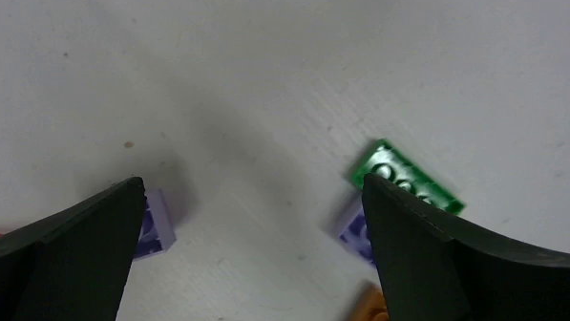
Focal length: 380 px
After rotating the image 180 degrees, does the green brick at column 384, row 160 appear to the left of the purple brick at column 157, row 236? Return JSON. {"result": "yes"}
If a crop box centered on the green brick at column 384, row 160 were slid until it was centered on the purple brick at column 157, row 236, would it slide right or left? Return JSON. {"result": "left"}
